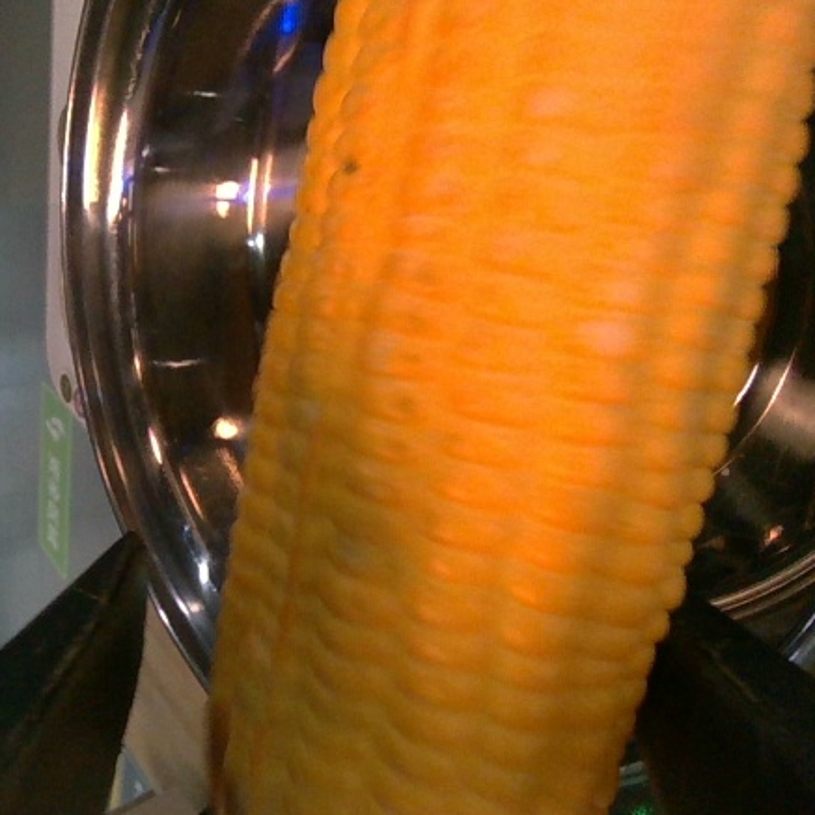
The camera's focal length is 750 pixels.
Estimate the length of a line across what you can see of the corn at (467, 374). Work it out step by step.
Physical span ≈ 4.9 cm
Edges: (268, 334), (730, 428)
Span in pixels = √((730 - 268)² + (428 - 334)²) = 471 px
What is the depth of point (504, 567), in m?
0.069
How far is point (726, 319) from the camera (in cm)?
6.8
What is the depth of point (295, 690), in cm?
7.9
